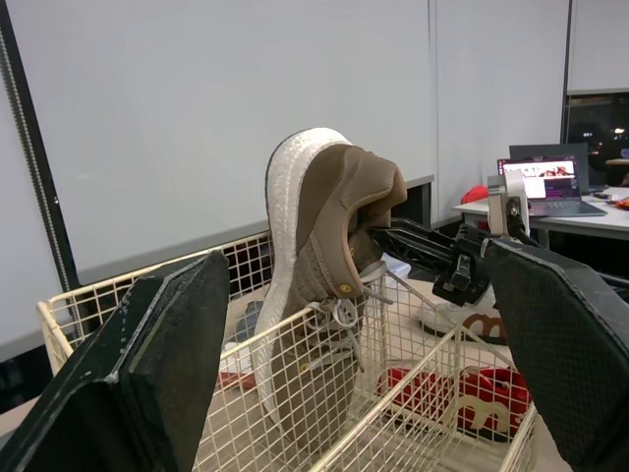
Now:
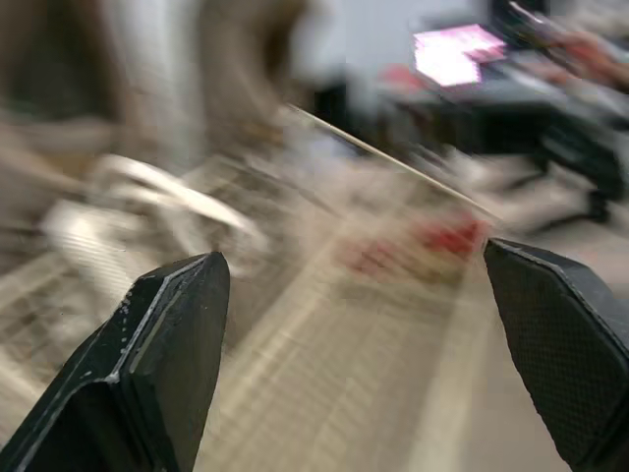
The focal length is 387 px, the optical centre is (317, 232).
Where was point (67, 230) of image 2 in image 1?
hidden
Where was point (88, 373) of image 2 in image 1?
on the gripper
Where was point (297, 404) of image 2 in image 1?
out of view
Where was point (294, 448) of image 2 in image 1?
out of view
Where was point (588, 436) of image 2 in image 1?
on the gripper
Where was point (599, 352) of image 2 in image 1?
on the gripper
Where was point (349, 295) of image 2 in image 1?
[399, 416]
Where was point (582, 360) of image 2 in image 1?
on the gripper
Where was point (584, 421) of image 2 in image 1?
on the gripper
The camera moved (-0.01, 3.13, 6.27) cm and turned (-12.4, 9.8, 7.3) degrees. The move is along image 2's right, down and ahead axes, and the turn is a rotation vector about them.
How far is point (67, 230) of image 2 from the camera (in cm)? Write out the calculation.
Match in image 1: hidden, so can't triangulate
Estimated depth: about 14.3 cm
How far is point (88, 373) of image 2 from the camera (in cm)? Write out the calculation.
Match in image 1: it moves with the camera, so can't triangulate
Estimated depth: about 5.6 cm
